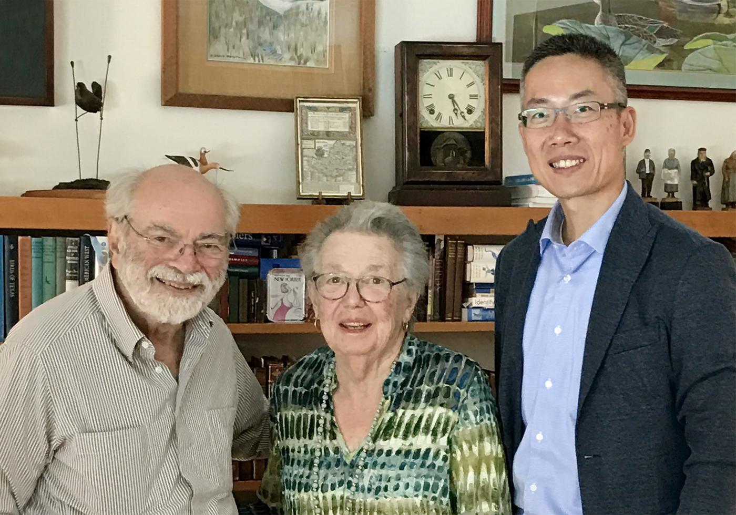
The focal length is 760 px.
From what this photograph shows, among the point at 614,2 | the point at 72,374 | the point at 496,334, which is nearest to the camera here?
the point at 72,374

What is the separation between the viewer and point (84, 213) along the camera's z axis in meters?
2.06

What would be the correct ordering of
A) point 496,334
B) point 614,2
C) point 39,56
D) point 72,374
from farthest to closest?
point 614,2 → point 39,56 → point 496,334 → point 72,374

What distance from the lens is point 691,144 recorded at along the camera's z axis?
2.82 meters

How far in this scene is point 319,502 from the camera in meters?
1.61

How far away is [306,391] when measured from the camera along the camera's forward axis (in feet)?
5.69

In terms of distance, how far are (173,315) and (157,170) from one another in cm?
32

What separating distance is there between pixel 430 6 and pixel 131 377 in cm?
172

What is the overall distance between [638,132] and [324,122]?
119 centimetres

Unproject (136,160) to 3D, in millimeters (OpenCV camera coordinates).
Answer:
(-737, -311, 2416)

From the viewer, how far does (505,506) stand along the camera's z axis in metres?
1.54

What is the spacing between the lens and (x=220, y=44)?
2.45 m

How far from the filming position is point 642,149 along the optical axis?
280 cm

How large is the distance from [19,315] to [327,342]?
3.15ft

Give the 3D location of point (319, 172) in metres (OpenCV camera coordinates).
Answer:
(-0.15, -0.27, 2.40)

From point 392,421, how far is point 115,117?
1412mm

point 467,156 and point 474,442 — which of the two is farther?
point 467,156

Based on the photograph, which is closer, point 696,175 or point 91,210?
point 91,210

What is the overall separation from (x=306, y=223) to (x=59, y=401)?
96 centimetres

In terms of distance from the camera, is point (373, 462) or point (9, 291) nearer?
point (373, 462)

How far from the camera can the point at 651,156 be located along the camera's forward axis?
279 centimetres

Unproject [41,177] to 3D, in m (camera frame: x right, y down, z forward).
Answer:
(-1.01, -0.25, 2.35)

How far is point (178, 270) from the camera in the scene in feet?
5.13
